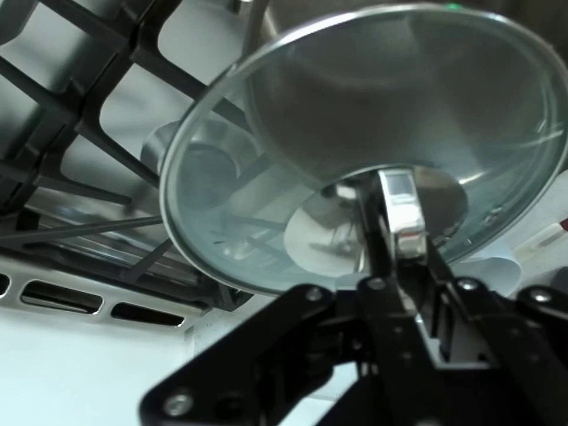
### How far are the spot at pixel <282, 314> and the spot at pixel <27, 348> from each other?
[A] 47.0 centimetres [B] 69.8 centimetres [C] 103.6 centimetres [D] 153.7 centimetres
[A]

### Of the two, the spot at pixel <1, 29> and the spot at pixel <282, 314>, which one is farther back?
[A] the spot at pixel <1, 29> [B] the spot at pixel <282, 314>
[A]

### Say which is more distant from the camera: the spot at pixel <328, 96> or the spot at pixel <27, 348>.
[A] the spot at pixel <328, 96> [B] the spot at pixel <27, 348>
[B]

